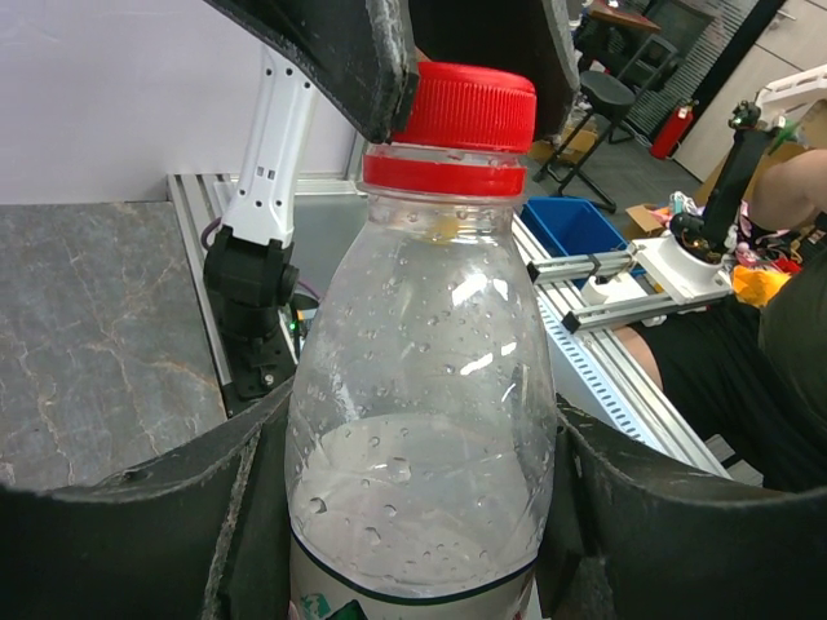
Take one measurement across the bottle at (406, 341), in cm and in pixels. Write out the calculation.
Real size: about 4.7 cm
Endpoints: (308, 341), (545, 341)
Size in pixels = 545 - 308 = 237 px
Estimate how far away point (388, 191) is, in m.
0.089
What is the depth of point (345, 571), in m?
0.091
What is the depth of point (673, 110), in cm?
364.6
